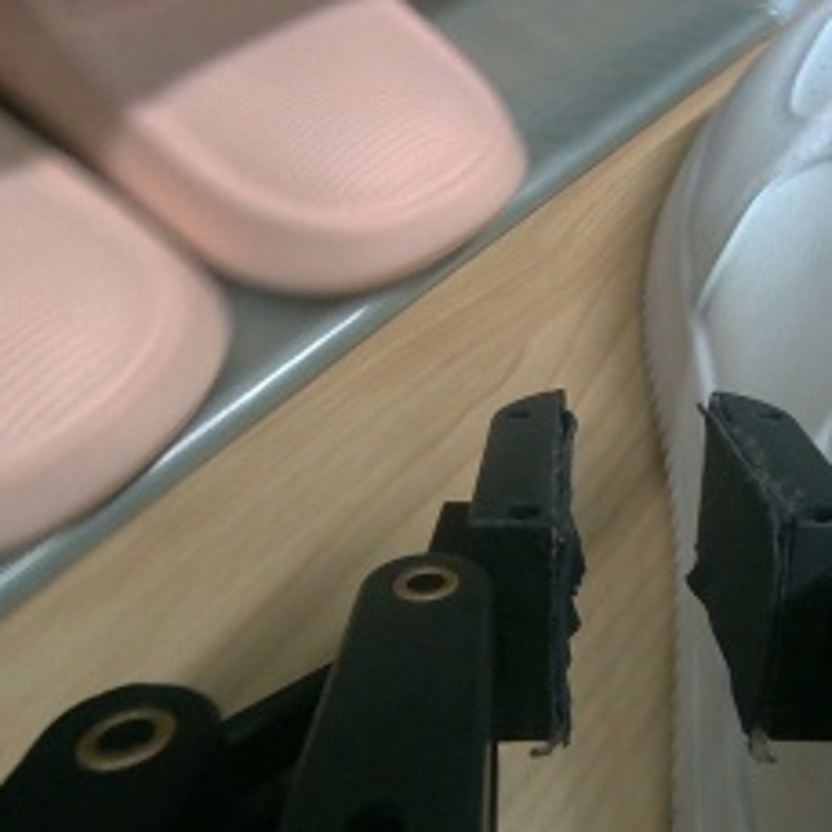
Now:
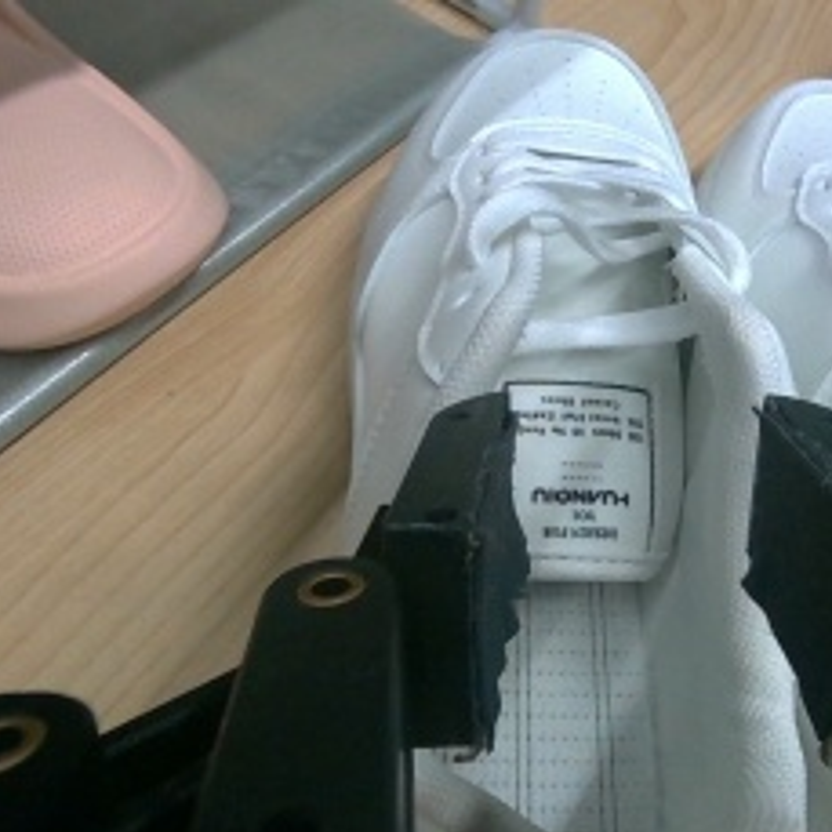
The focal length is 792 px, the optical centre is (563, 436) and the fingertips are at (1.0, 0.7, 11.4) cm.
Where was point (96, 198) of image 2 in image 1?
[407, 130]
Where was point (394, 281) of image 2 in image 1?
[768, 250]
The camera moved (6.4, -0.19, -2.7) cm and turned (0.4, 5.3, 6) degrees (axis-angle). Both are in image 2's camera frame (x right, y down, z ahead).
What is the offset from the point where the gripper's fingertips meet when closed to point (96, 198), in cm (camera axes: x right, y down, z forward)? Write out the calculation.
In image 1: (407, 130)
Lens distortion: small
Corrected for the turn = (407, 130) rotated by (-0.4, -5.3, -6) degrees = (298, 151)
Disparity in x = 298 - 96 = 202 px
Pixels from centre = 298 - 563 = -265 px
Depth = (focal length * move right - pixels from centre * move ahead) / disparity = (792 * 6.4 - (-265) * (-2.7)) / 202 = (5068.8 - 715.5) / 202 = 4353.3 / 202 = 21.6 cm
Right of the camera ~ -12.9 cm
Down from the camera ~ -6.6 cm
Offset = (right, down, depth) - fingertips = (-12.9, -6.6, 21.6) - (1.0, 0.7, 11.4) = (-13.9, -7.3, 10.2) cm
If I closed now, would that point be between the fingertips? no
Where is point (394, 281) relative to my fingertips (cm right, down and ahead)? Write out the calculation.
In image 1: (768, 250)
Lens distortion: small
Corrected for the turn = (768, 250) rotated by (-0.4, -5.3, -6) degrees = (672, 243)
Disparity in x = 672 - 394 = 278 px
Pixels from centre = 672 - 563 = 109 px
Depth = (focal length * move right - pixels from centre * move ahead) / disparity = (792 * 6.4 - 109 * (-2.7)) / 278 = (5068.8 - (-294.3)) / 278 = 5363.1 / 278 = 19.3 cm
Right of the camera = (x - centre x) * depth / focal length = (394 - 563) * 19.3 / 792 = -4.1 cm
Down from the camera = (y - centre y) * depth / focal length = (281 - 436) * 19.3 / 792 = -3.8 cm
Offset = (right, down, depth) - fingertips = (-4.1, -3.8, 19.3) - (1.0, 0.7, 11.4) = (-5.1, -4.5, 7.9) cm
If I closed now, would that point be between the fingertips? no
